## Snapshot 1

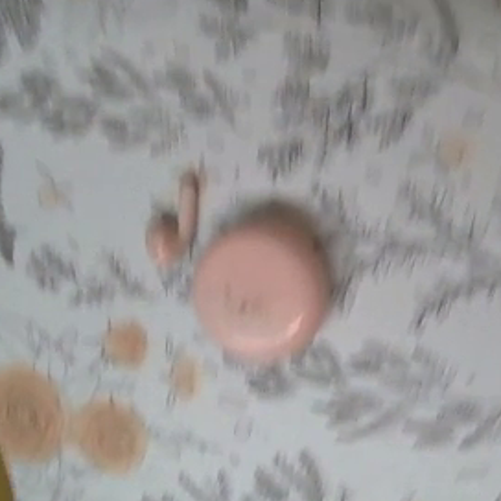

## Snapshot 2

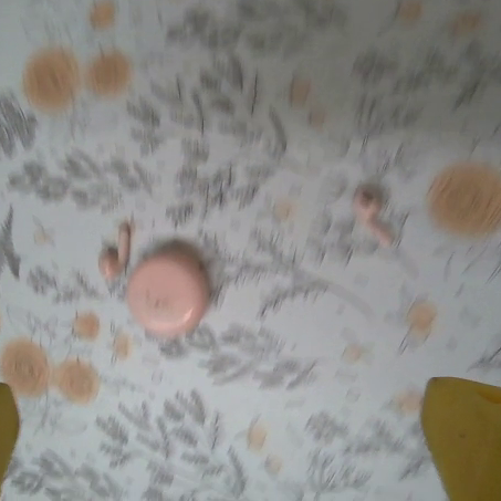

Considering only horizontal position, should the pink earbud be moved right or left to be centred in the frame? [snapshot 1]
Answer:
right
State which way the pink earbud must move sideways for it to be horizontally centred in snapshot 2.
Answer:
right
